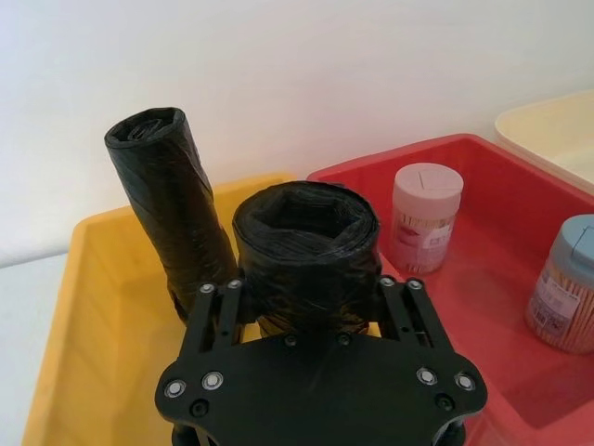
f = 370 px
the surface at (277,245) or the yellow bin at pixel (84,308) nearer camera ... The surface at (277,245)
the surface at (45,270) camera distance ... 34.3 centimetres
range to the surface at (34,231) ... 33.4 centimetres
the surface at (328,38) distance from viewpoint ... 32.4 centimetres
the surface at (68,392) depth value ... 18.7 centimetres
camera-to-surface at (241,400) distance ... 9.9 centimetres
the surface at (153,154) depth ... 17.8 centimetres
